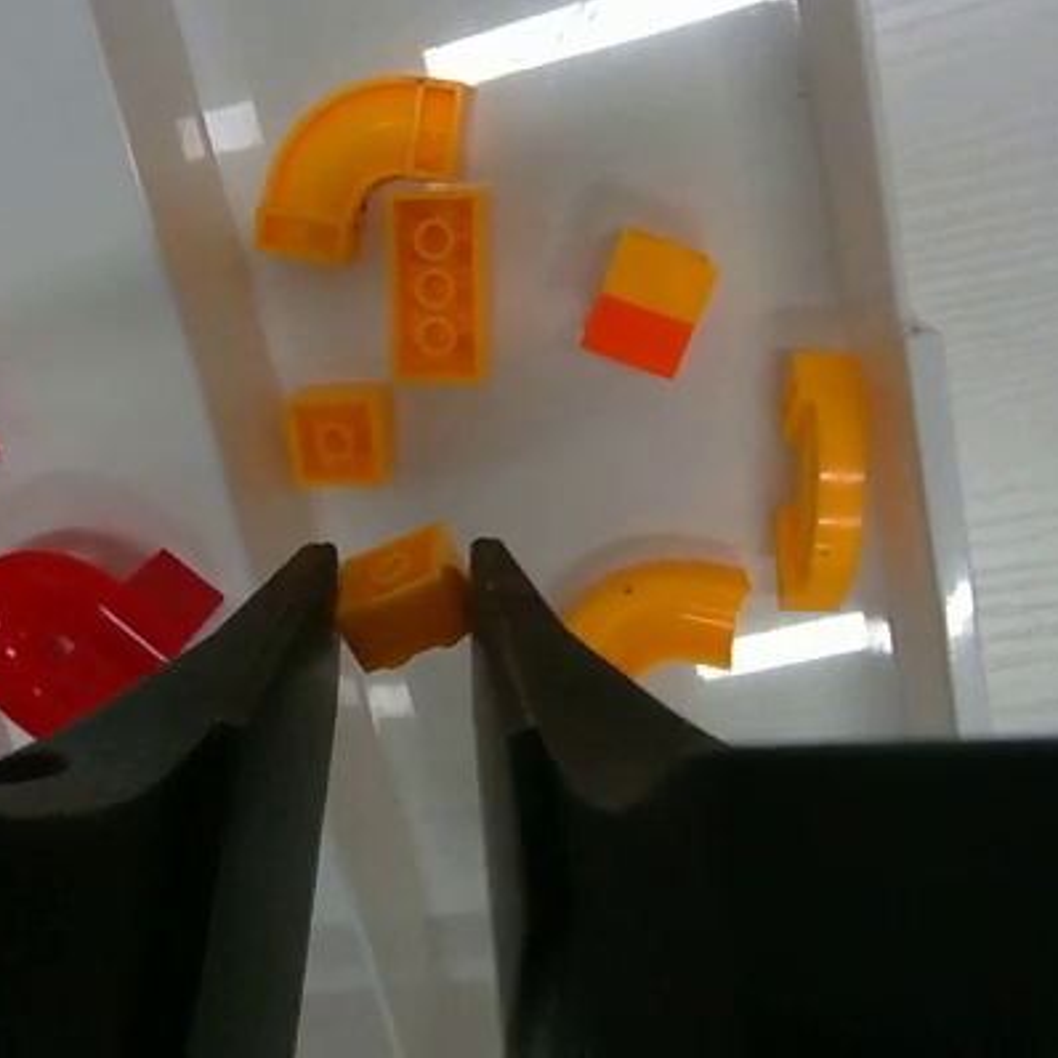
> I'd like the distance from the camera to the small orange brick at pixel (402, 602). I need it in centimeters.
14.1 cm
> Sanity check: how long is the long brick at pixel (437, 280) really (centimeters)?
3.2 cm
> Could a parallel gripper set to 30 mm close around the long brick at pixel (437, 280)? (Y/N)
Y
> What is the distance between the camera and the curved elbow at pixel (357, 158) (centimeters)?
17.4 cm
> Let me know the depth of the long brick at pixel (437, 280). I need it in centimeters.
17.4 cm
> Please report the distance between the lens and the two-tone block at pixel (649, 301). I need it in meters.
0.164 m
